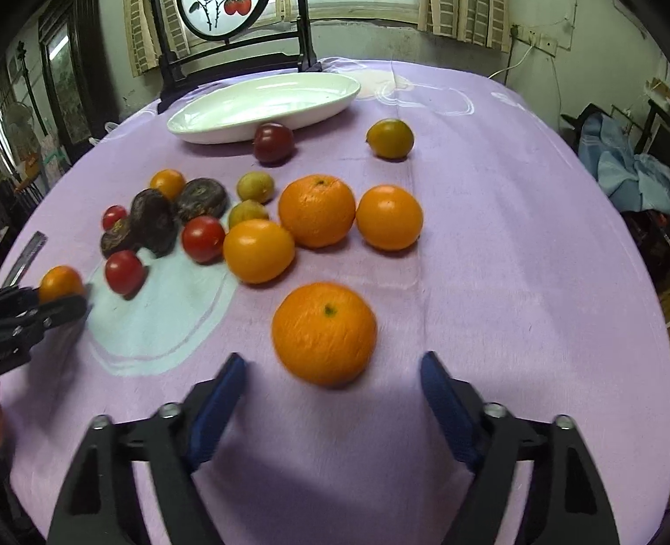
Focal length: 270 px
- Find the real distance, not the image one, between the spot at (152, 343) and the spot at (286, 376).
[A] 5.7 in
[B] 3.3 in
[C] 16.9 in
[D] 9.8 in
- [B]
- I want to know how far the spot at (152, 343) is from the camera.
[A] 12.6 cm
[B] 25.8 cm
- [A]
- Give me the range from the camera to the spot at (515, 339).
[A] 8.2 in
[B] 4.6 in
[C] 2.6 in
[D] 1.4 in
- [B]
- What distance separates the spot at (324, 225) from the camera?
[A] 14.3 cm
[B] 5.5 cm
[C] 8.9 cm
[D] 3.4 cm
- [A]
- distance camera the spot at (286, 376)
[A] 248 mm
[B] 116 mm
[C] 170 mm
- [B]
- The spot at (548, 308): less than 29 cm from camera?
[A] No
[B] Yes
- [B]
